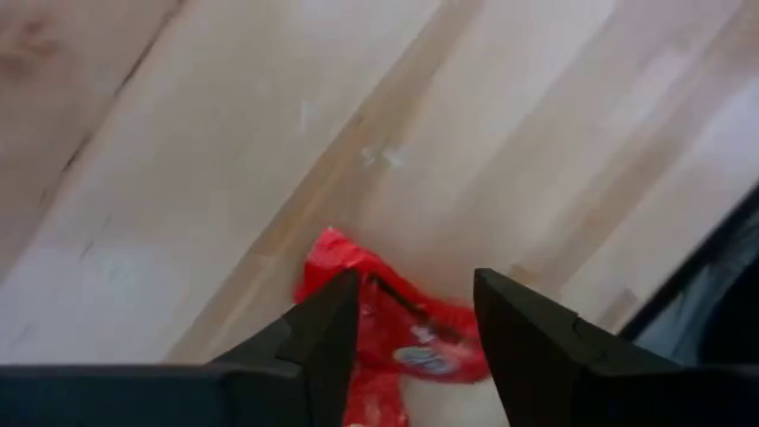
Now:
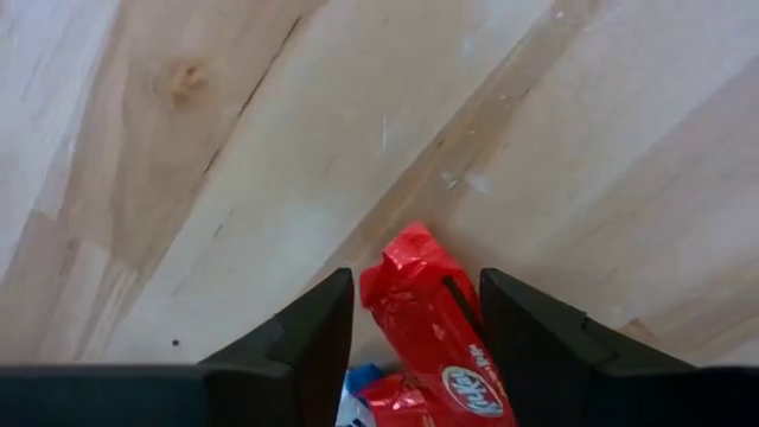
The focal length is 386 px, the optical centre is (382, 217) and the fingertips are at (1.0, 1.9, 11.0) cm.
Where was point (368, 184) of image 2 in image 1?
[285, 168]
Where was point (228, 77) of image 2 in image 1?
[94, 42]
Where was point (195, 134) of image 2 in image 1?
[46, 115]
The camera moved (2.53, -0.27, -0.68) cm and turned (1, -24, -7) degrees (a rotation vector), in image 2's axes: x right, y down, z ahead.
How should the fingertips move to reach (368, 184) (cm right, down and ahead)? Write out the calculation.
In image 1: (285, 168)
Lens distortion: small
Without the rotation = (285, 168) rotated by (-1, 24, 7) degrees = (455, 174)
Disparity in x = 455 - 368 = 87 px
Pixels from centre = 455 - 382 = 73 px
Depth = (focal length · move right - pixels from centre · move ahead) / disparity = (386 · 2.53 - 73 · (-0.68)) / 87 = (976.58 - (-49.64)) / 87 = 1026.22 / 87 = 11.8 cm
Right of the camera = (x - centre x) · depth / focal length = (368 - 382) · 11.8 / 386 = -0.4 cm
Down from the camera = (y - centre y) · depth / focal length = (184 - 217) · 11.8 / 386 = -1.0 cm
From the fingertips = (right, down, depth) - fingertips = (-0.4, -1.0, 11.8) - (1.0, 1.9, 11.0) = (-1.4, -2.9, 0.8) cm
Would the fingertips close on that exact spot? no
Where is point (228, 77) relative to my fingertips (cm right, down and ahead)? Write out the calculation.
In image 1: (94, 42)
Lens distortion: small
Without the rotation = (94, 42) rotated by (-1, 24, 7) degrees = (313, 60)
Disparity in x = 313 - 228 = 85 px
Pixels from centre = 313 - 382 = -69 px
Depth = (focal length · move right - pixels from centre · move ahead) / disparity = (386 · 2.53 - (-69) · (-0.68)) / 85 = (976.58 - 46.92) / 85 = 929.66 / 85 = 10.9 cm
Right of the camera = (x - centre x) · depth / focal length = (228 - 382) · 10.9 / 386 = -4.3 cm
Down from the camera = (y - centre y) · depth / focal length = (77 - 217) · 10.9 / 386 = -4.0 cm
From the fingertips = (right, down, depth) - fingertips = (-4.3, -4.0, 10.9) - (1.0, 1.9, 11.0) = (-5.3, -5.9, -0.1) cm
Would the fingertips close on that exact spot? no
